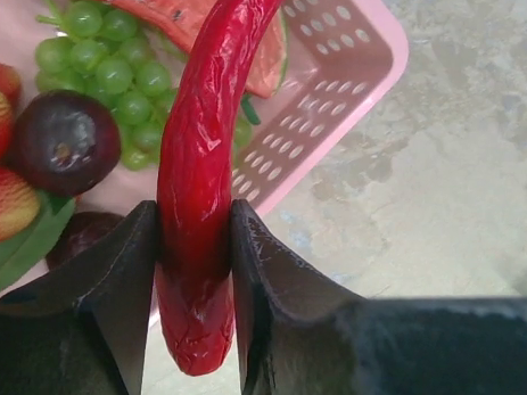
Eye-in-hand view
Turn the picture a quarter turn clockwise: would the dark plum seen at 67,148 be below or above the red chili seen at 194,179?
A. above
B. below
A
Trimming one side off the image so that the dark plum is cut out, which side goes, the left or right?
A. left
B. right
A
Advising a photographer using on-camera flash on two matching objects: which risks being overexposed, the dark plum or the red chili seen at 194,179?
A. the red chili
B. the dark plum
A
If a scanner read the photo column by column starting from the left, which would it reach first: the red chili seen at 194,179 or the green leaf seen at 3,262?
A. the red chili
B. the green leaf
B
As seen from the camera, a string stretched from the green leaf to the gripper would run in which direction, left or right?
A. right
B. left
A
